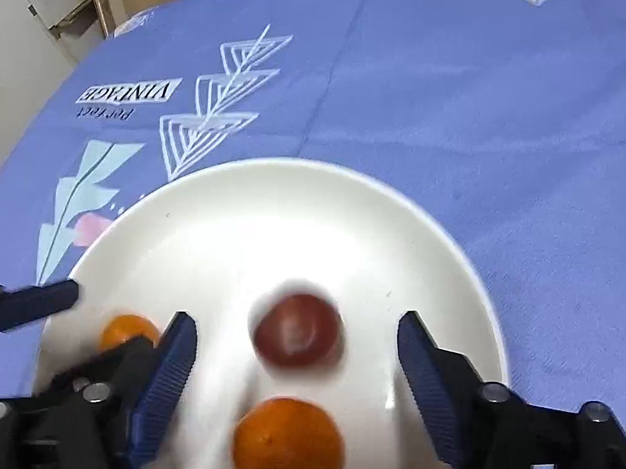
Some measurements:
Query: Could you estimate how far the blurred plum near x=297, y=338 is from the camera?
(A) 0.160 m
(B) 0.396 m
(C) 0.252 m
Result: A
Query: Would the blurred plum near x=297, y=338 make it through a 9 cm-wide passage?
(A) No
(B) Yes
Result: B
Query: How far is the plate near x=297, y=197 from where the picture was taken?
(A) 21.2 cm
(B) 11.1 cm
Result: A
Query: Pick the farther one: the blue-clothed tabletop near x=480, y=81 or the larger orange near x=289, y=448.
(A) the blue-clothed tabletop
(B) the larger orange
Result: A
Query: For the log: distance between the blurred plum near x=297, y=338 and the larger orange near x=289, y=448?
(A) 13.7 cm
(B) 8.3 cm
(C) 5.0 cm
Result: C
